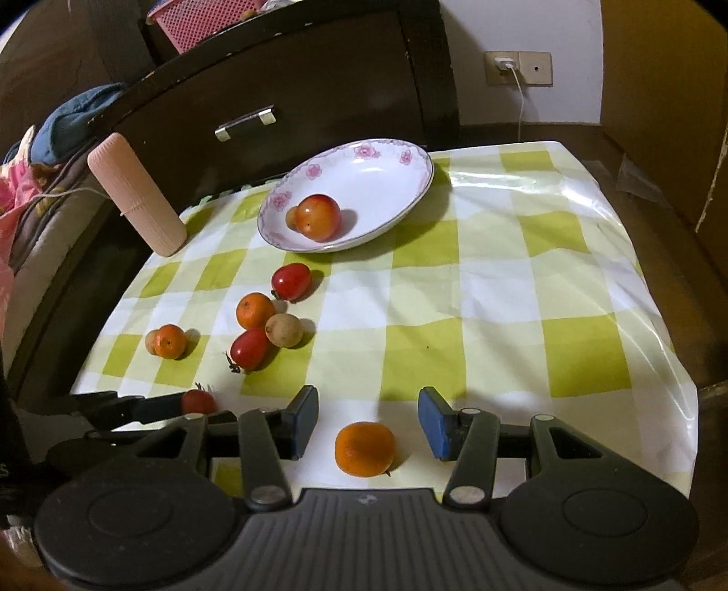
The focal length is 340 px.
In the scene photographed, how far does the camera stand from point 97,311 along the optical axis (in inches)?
16.12

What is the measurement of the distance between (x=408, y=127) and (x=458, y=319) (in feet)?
1.00

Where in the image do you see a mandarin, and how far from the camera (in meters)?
(364,447), 0.175 meters

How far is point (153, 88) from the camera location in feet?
1.07

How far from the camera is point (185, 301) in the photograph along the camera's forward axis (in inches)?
13.47

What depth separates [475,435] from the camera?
8.2cm

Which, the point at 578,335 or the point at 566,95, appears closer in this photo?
the point at 578,335

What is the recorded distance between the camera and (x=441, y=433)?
10.2 centimetres

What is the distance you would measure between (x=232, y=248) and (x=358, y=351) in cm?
22.7

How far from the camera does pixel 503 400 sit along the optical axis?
7.45 inches

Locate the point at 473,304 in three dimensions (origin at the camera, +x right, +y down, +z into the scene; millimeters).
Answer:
(76, -8, 236)

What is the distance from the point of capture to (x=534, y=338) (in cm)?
20.7

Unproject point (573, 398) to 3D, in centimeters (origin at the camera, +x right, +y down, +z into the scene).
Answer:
(12.6, 5.0, 17.5)

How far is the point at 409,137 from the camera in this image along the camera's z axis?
41.1 centimetres

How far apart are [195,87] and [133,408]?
41.0 centimetres

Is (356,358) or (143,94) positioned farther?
(143,94)

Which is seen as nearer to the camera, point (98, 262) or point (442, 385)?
point (442, 385)

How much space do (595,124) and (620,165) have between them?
14.3 centimetres
